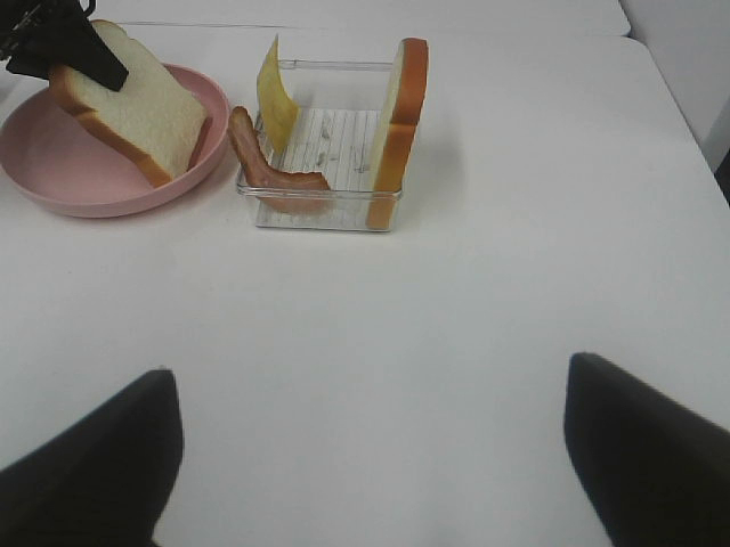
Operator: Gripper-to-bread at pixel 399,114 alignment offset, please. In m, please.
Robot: Right by 0.03 metres, then up by 0.02 metres
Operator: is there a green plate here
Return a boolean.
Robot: False
